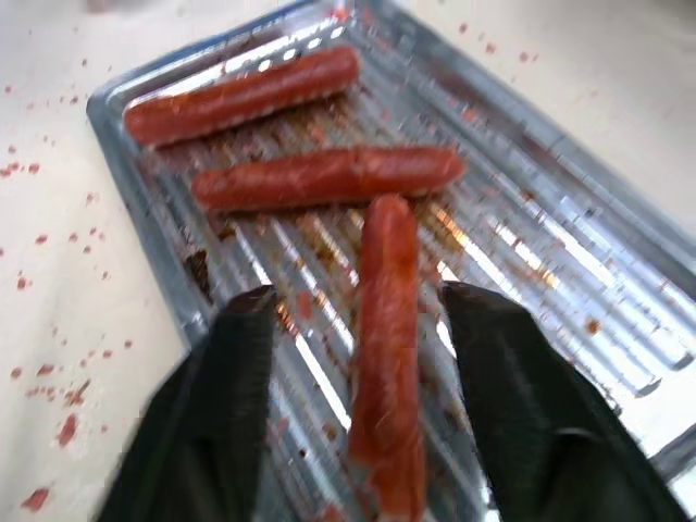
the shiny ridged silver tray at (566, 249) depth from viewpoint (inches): 5.5
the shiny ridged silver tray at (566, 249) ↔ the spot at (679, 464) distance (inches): 2.6
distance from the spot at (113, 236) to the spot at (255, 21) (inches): 4.9
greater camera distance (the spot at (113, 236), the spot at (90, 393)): spot at (113, 236)
